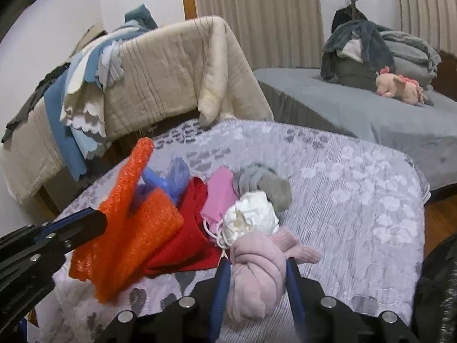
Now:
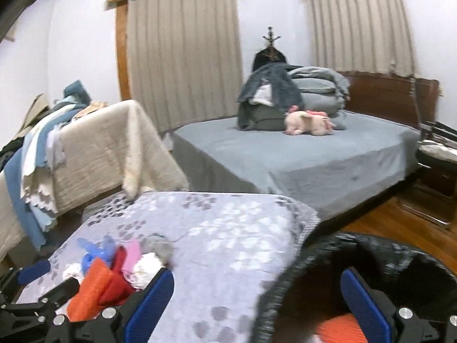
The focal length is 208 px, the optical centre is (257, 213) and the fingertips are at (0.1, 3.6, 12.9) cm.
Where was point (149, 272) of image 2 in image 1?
[257, 225]
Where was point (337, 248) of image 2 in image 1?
out of view
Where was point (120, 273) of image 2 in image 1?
[197, 220]
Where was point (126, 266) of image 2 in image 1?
[207, 209]
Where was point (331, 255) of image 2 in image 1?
out of view
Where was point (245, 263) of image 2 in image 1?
[392, 232]
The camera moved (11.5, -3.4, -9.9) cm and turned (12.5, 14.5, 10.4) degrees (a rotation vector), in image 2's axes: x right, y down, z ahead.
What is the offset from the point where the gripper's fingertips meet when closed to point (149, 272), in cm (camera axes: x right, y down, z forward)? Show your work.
In image 1: (257, 225)
Lens distortion: too large to triangulate
Depth ≈ 25.2 cm
Right of the camera ≈ -15.0 cm
Down from the camera ≈ 8.2 cm
From the fingertips = (right, down, depth) − fingertips = (-15.0, 8.2, 25.2) − (0.1, 3.6, 12.9) = (-15.1, 4.6, 12.3) cm
Is that point where the fingertips would close? no
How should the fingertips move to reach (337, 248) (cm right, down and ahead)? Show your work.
In image 1: out of view, so can't triangulate
Depth ≈ 27.9 cm
Right of the camera ≈ 11.5 cm
Down from the camera ≈ 5.1 cm
From the fingertips = (right, down, depth) − fingertips = (11.5, 5.1, 27.9) − (0.1, 3.6, 12.9) = (11.4, 1.5, 15.0) cm
Is that point where the fingertips would close? no
